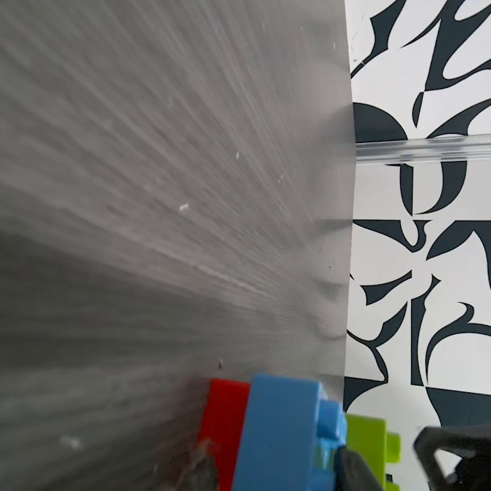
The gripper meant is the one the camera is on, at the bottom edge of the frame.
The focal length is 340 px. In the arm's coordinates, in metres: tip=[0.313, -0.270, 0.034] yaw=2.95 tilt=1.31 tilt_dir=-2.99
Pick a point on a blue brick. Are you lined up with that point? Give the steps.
Blue brick: at (276, 451)
Spot straight below the gripper: (232, 465)
Error right in the picture ≈ -0.007 m (measured in the arm's xy plane; from this camera angle, the point appears right of the landing spot)
Error up in the picture ≈ 0.012 m
Picture right, in the arm's axes = (cos(yaw), sin(yaw)) = (cos(2.95), sin(2.95)) = (-0.982, 0.190)
Picture up, in the arm's axes = (-sin(yaw), cos(yaw)) = (-0.190, -0.982)
Move = error right × picture right + error up × picture up = -0.007 × (-0.982, 0.190) + 0.012 × (-0.190, -0.982) = (0.005, -0.013) m
Goal = tip + move = (0.313, -0.270) + (0.005, -0.013) = (0.318, -0.283) m
Length of the move = √(0.005² + (-0.013)²) = 0.014 m
Lined up (within 0.02 m)? 0.014 < 0.02, so yes
